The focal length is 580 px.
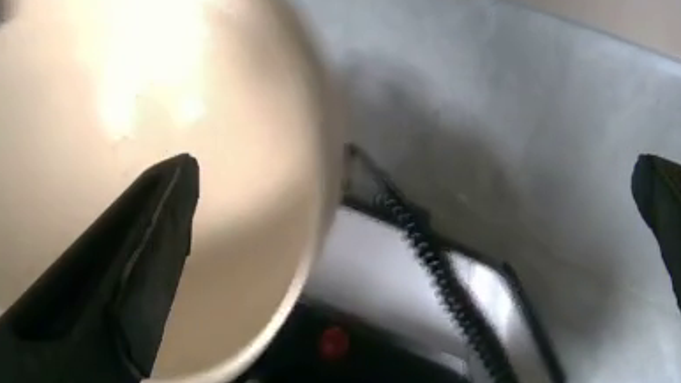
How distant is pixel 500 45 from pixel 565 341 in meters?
0.369

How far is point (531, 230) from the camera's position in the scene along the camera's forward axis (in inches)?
27.26

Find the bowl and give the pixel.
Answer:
(80, 97)

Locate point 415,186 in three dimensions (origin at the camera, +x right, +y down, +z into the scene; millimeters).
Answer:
(98, -7, 738)

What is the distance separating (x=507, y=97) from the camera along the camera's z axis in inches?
27.29

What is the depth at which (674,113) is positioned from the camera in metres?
0.618

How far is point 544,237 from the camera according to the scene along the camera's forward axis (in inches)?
27.08

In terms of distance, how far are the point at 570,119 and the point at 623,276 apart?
0.195 metres

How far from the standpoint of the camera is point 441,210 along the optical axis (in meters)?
0.728

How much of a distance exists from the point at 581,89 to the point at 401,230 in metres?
0.289

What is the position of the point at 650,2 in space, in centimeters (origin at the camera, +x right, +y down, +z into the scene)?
(29.5, -18.0, 52.7)

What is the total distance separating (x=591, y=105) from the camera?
2.161 ft

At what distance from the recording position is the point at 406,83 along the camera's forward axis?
73.7 centimetres

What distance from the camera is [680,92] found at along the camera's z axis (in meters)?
0.615

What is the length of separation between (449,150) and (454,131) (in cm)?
2.5
